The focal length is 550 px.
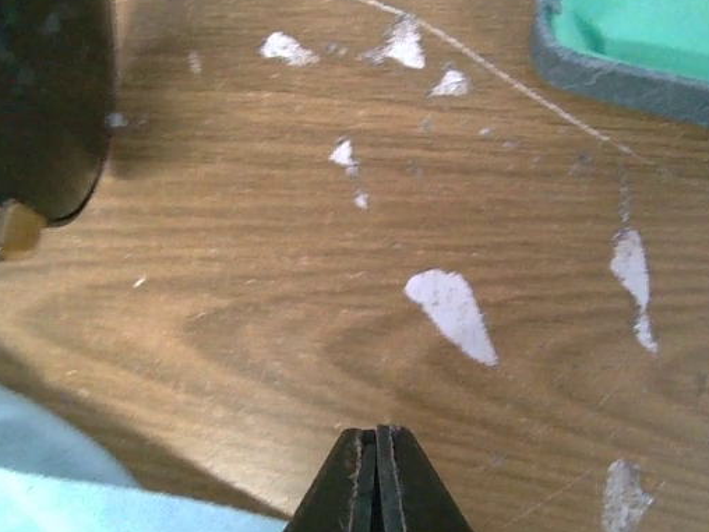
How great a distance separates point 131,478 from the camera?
11.5 centimetres

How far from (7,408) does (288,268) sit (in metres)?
0.067

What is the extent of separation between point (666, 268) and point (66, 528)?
0.434 ft

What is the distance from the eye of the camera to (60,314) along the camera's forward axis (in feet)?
0.389

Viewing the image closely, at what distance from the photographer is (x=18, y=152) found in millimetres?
79

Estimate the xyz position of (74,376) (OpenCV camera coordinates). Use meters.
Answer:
(-0.060, 0.023, 0.118)

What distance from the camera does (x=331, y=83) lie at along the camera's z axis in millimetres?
110

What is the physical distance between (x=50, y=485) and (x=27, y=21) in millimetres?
92

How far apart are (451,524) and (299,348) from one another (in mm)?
55

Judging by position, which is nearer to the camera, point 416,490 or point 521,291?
point 416,490

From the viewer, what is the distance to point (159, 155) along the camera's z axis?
11.5cm

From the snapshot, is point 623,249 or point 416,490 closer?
point 416,490

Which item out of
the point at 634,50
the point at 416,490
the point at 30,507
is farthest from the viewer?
the point at 30,507

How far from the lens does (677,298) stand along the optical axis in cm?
9.8

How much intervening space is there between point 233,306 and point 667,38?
96mm

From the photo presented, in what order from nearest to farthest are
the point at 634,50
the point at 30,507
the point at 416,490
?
the point at 416,490 < the point at 634,50 < the point at 30,507

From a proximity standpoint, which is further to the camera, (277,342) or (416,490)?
(277,342)

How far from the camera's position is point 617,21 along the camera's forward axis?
0.317ft

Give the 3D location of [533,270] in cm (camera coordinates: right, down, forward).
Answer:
(3.4, 0.1, 10.2)

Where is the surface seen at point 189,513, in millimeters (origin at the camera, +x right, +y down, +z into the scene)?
(-34, 51, 112)

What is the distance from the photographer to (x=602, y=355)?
100 millimetres

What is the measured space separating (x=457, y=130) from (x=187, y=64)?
0.057m

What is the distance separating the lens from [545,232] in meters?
0.102
